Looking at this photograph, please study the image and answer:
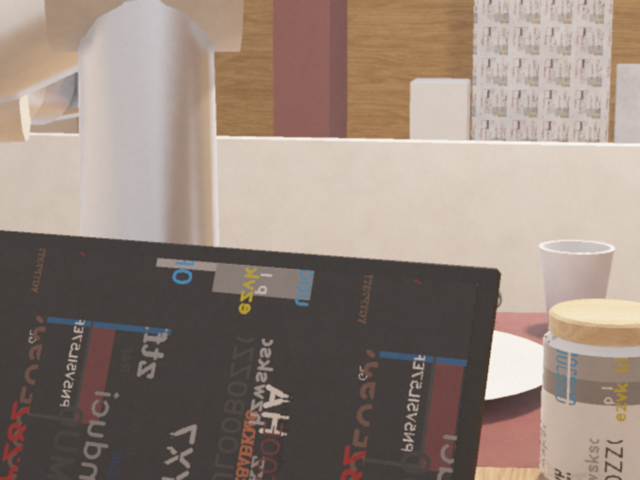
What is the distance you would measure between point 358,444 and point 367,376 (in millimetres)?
33

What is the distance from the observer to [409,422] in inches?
25.59

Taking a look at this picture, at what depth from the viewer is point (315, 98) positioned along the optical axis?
3.588 meters

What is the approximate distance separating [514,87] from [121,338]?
2898 mm

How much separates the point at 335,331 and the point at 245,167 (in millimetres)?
1008

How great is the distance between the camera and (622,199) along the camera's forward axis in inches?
62.95

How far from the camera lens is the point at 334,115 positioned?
3.668 metres

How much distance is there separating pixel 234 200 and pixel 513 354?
0.581 m

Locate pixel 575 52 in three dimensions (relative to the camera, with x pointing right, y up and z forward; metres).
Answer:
(0.647, 0.475, 3.475)

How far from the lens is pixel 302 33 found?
3564 millimetres

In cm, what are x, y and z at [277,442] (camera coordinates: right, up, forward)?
(-2.1, -9.9, 67.1)

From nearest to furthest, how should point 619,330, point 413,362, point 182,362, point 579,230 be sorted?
point 413,362 → point 182,362 → point 619,330 → point 579,230

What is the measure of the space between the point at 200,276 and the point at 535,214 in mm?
966

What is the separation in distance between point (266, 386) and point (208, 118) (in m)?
0.222

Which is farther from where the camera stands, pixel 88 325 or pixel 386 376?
pixel 88 325

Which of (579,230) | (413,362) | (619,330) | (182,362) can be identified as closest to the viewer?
(413,362)

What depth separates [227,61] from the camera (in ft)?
15.394

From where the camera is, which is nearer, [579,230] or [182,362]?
[182,362]

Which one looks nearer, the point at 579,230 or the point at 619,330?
the point at 619,330

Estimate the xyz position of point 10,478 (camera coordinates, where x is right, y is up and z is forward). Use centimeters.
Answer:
(-16.2, -12.5, 71.7)

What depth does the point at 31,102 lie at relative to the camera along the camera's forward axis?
3.512 ft

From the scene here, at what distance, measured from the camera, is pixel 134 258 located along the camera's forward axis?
724 mm

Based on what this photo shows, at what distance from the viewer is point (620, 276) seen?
161.5cm
